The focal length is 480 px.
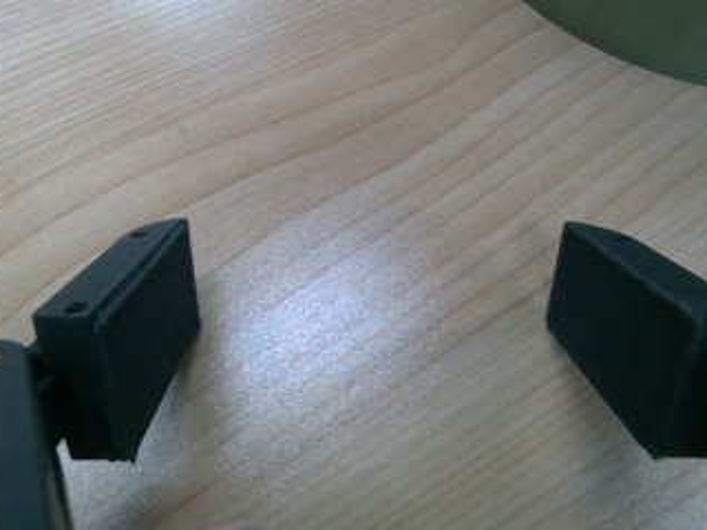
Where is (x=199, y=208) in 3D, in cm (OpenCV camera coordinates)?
(-3.7, -1.3, 11.4)

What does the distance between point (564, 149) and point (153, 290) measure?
0.344ft

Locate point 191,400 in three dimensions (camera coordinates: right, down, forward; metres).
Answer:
(-0.033, 0.027, 0.096)

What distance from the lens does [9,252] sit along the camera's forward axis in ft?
0.35

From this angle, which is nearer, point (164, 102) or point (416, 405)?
point (416, 405)

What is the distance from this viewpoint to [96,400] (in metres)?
0.07

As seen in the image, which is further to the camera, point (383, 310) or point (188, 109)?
point (188, 109)

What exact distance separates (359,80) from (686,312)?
9.8cm

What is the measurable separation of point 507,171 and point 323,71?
2.24 inches

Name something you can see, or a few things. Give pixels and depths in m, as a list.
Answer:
- bucket [674, 38]: 0.127 m

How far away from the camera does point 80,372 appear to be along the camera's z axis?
2.53 inches

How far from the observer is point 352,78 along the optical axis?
13.2 centimetres

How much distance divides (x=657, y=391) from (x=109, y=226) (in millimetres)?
114

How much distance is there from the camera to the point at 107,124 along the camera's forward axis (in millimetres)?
123

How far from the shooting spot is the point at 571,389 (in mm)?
99

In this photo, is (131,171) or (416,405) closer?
(416,405)

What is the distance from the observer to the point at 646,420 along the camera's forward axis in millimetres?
75

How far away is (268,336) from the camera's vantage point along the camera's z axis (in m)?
0.10
